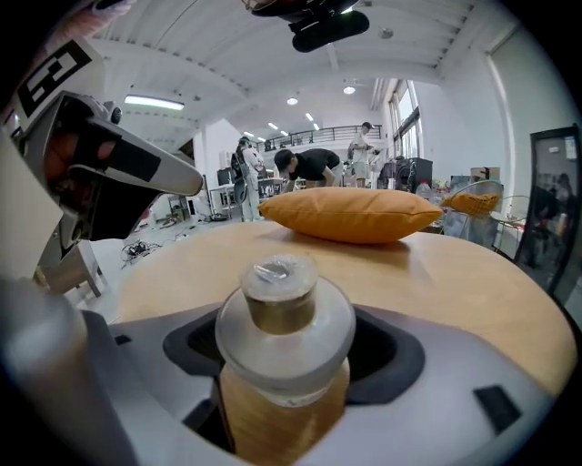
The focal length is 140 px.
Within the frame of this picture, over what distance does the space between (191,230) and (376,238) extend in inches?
113.27

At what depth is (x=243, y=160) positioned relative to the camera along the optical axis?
195.9 cm

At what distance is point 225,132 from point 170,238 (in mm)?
3933

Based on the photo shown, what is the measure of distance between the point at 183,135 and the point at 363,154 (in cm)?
478.7

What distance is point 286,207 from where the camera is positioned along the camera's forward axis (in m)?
0.29

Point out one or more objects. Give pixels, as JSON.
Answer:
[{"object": "single small container", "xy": [284, 319]}]

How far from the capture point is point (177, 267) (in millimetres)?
226

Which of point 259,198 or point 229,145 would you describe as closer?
point 259,198

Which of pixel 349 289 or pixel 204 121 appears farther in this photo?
pixel 204 121

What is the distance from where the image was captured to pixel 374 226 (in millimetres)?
194

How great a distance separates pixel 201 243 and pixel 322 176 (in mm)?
1311

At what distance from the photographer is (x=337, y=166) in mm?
1330

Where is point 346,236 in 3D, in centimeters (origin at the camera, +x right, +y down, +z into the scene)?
(9.9, 0.3, 23.4)

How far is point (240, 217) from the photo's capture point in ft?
9.29

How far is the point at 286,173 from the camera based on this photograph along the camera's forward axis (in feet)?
4.28

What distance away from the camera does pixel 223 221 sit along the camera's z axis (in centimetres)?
271.3

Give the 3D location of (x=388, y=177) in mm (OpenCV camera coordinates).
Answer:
(4028, -2348, 4678)

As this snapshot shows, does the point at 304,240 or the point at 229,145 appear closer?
the point at 304,240
